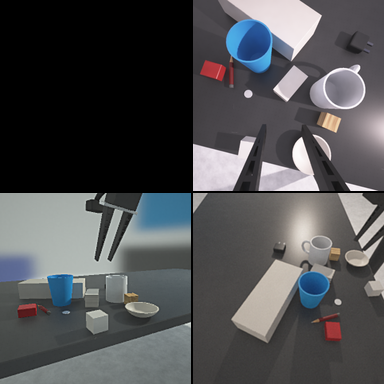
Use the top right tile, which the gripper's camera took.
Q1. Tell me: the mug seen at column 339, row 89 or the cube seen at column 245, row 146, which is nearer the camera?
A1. The cube.

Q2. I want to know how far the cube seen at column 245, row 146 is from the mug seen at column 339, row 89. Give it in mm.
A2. 260 millimeters.

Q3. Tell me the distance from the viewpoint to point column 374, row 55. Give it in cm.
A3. 30.5 centimeters.

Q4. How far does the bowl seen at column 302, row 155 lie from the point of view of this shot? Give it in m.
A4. 0.254 meters.

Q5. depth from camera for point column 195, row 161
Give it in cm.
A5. 78.6 centimeters.

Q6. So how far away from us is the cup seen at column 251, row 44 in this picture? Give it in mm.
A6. 239 millimeters.

